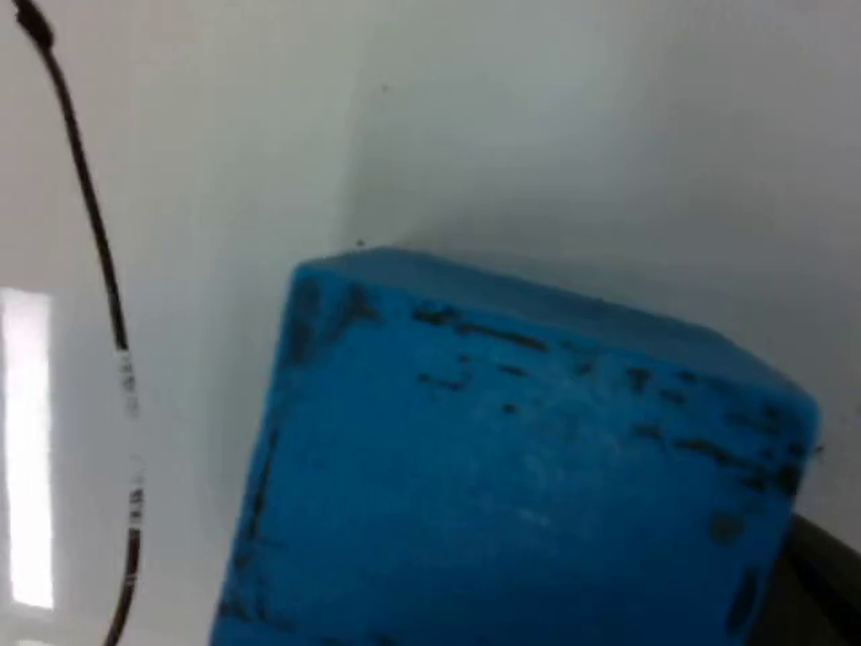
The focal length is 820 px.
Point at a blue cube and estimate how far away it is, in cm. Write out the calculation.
Location: (501, 460)
Opposite edges: (260, 436), (776, 553)
Size in pixels = sqrt((776 - 260)**2 + (553 - 436)**2) = 529 px
Actual size ~ 4.9 cm
Depth = focal length * actual size / size in pixels = 820 * 4.9 / 529 = 7.6 cm
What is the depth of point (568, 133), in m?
0.119
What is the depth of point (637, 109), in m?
0.117
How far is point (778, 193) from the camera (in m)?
0.116
